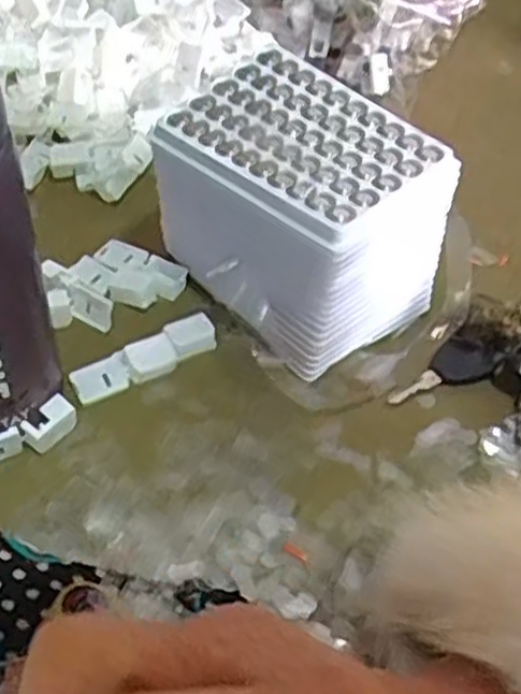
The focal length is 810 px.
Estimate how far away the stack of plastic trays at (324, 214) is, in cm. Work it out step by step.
Endpoints: (191, 98), (423, 313)
Real size ≈ 16.6 cm
Size in the image = √((423 - 191)² + (313 - 98)²) = 316 px
Distance = focal length · real size / size in the image = 810 · 16.6 / 316 = 42.6 cm
